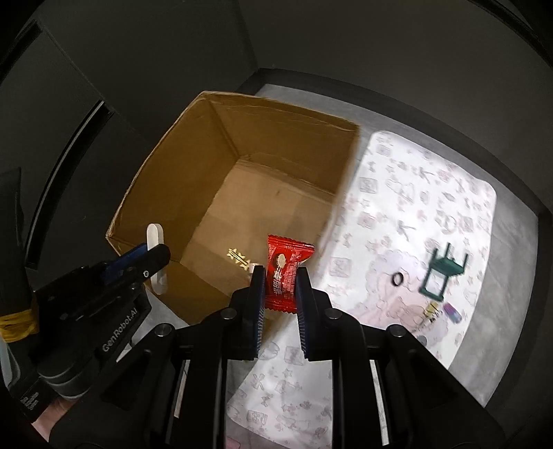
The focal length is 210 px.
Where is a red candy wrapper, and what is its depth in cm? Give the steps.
Pixel: (285, 273)
Endpoints: (277, 311), (292, 239)
Span in the image = √((292 - 277)² + (311 - 239)²) = 74 px
True span ≈ 4.3 cm
Distance from the camera = focal length × true span / span in the image = 210 × 4.3 / 74 = 12.2 cm
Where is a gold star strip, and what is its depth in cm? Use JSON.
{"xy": [238, 258], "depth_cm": 41.0}
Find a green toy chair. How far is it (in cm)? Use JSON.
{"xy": [444, 273], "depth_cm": 32.1}
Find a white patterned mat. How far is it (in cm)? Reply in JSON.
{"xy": [415, 214], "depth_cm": 38.3}
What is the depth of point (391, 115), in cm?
46.1
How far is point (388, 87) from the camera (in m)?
0.357
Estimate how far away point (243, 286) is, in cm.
39.1
